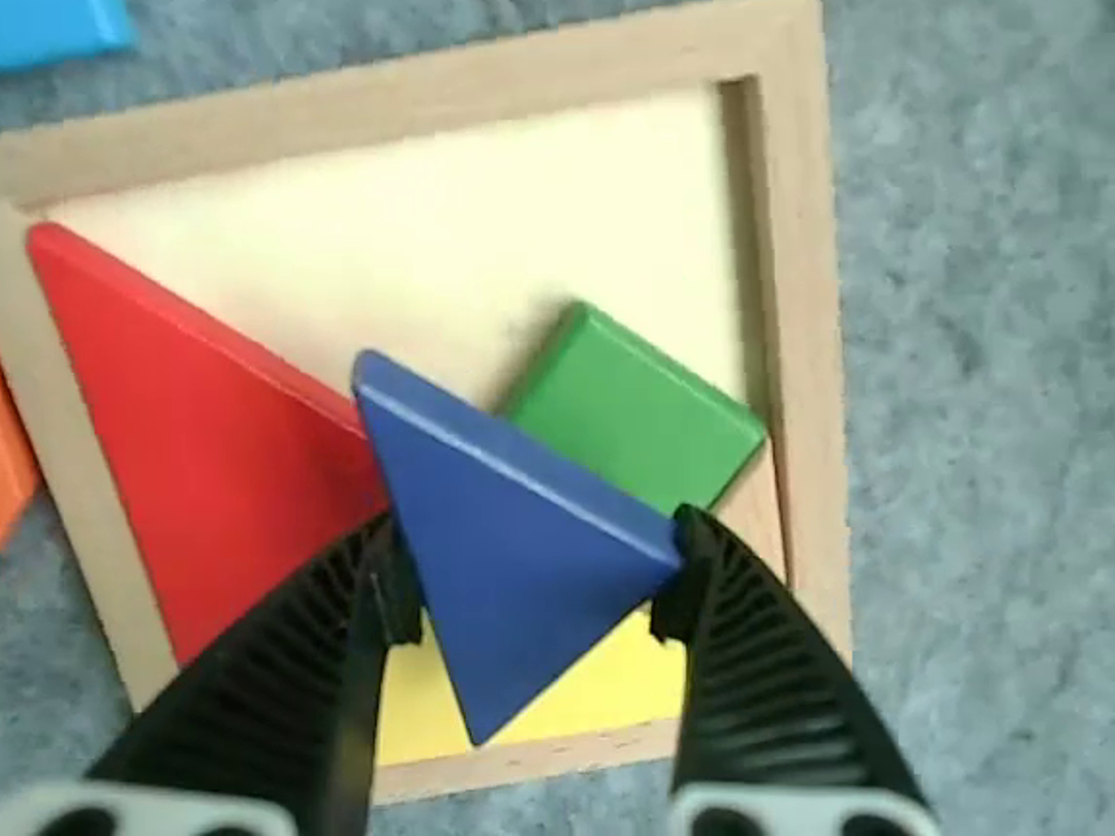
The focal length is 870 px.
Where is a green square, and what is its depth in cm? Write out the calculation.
Pixel: (642, 423)
Edges: (535, 353), (733, 483)
Size in pixels = √((733 − 535)² + (483 − 353)²) = 237 px
True size ≈ 3.8 cm
Distance from the camera = focal length × true size ÷ size in pixels = 870 × 3.8 ÷ 237 = 13.9 cm
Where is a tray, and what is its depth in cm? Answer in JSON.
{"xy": [400, 95], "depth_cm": 11.6}
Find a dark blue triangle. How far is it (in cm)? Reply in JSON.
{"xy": [518, 529], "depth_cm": 10.5}
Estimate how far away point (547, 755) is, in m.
0.15
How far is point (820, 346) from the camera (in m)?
0.13
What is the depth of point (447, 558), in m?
0.11
